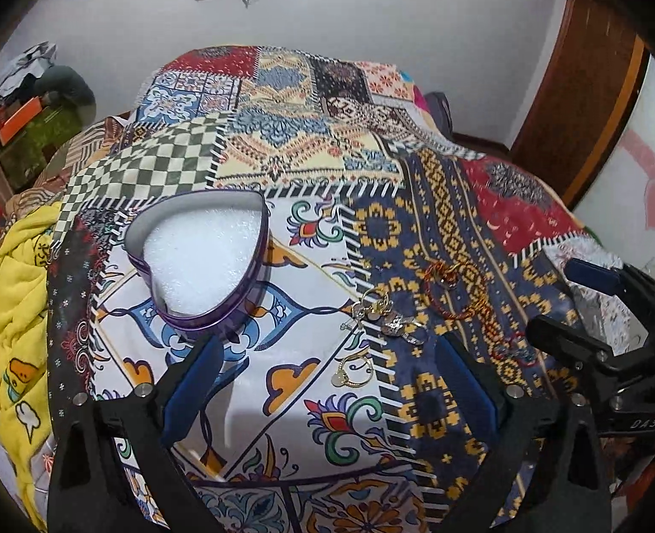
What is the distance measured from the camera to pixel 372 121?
495 mm

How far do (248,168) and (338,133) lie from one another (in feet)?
0.342

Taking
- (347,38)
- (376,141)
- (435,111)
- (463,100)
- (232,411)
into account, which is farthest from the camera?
(463,100)

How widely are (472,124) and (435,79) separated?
20.77 inches

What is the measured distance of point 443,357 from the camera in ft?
0.327

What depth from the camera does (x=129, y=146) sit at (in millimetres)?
231

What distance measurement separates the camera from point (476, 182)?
258 millimetres

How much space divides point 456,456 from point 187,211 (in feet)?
0.764

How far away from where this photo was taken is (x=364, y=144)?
258 mm

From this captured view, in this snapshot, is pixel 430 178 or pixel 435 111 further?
pixel 435 111

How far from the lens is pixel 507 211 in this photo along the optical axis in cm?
23.0

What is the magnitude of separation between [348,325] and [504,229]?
0.640ft

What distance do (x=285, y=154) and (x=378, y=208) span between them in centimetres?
9.6

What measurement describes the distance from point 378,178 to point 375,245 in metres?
0.062

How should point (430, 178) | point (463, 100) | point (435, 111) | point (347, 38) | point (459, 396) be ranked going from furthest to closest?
point (463, 100) → point (435, 111) → point (347, 38) → point (430, 178) → point (459, 396)

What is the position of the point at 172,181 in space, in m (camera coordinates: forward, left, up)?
(0.201, 0.143, 0.077)

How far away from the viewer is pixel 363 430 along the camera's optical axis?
0.119 m

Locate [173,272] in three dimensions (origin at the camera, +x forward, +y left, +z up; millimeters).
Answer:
(137, 92, -4)

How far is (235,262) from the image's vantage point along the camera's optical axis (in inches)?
5.73

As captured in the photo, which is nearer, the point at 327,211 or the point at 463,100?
the point at 327,211

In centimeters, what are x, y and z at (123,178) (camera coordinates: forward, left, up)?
(17.5, 18.8, 7.9)

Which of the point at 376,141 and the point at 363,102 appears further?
the point at 363,102

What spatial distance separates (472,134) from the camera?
1.614 m
